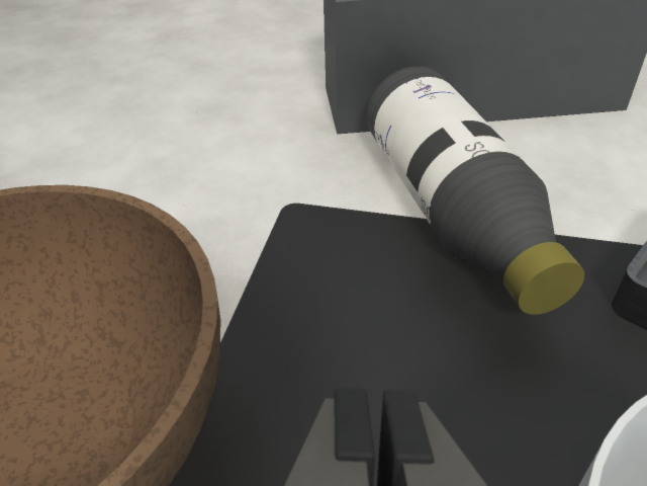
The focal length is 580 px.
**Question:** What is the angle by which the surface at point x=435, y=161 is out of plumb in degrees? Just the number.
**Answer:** 42

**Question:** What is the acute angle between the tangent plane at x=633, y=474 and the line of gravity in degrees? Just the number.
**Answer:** 1

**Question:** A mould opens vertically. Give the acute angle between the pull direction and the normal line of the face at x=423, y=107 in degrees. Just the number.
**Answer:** 23

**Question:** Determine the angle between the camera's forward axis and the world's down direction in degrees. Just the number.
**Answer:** 48

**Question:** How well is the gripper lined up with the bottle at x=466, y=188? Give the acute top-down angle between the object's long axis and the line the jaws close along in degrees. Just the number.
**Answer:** 73

